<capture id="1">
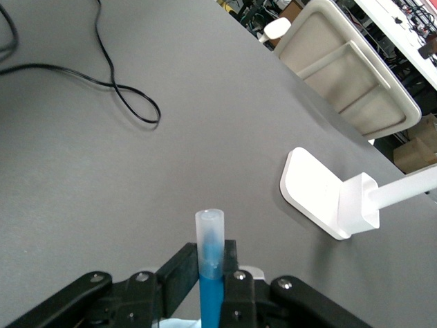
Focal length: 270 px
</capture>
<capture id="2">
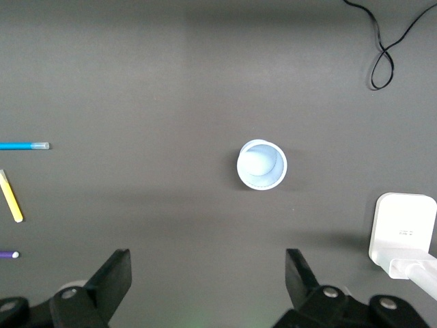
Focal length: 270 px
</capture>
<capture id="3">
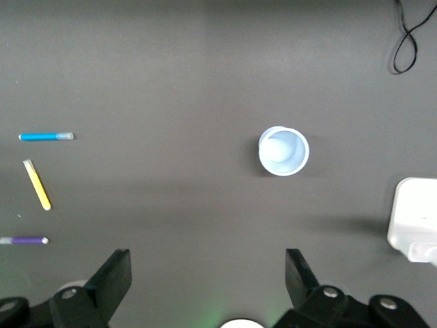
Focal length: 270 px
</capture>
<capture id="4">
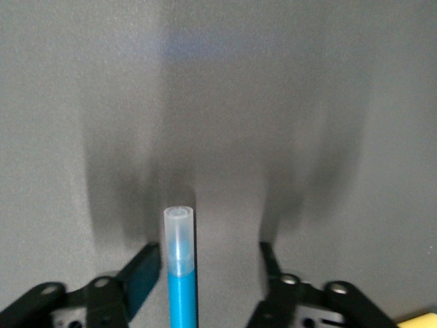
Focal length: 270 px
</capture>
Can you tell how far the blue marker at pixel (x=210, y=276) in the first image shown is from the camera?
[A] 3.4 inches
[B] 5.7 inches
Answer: [B]
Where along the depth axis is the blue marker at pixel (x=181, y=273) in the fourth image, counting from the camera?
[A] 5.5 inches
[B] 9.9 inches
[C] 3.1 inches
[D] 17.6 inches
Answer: [A]
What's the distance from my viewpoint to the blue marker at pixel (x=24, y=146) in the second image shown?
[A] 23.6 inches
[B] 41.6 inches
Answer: [A]
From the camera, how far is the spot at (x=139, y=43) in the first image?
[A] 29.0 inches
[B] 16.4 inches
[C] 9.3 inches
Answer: [B]
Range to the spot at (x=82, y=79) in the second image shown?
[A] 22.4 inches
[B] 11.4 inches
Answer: [A]
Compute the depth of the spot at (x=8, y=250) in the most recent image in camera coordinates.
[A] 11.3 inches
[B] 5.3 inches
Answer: [B]
